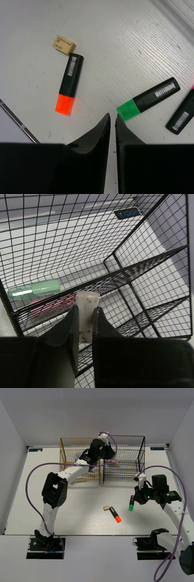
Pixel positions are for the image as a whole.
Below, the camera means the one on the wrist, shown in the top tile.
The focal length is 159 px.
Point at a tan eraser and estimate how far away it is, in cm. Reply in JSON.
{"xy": [64, 44], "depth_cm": 26.7}
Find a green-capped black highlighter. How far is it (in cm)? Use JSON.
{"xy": [148, 99], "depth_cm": 24.9}
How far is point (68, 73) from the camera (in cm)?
26.7
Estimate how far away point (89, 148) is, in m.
0.07
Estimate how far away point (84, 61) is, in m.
0.28
